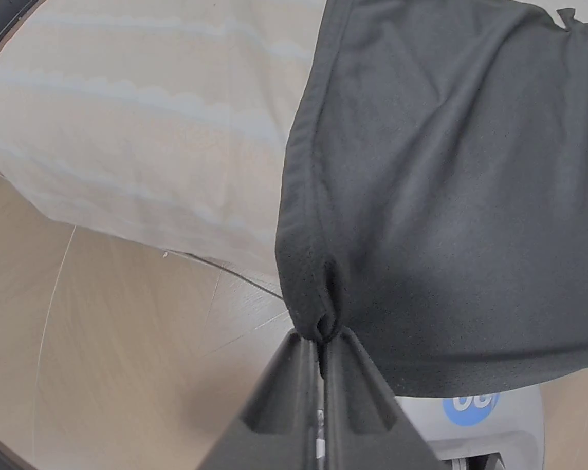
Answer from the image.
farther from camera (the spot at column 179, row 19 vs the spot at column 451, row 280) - the spot at column 179, row 19
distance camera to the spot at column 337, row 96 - 16.3 centimeters
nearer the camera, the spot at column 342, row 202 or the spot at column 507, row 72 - the spot at column 342, row 202
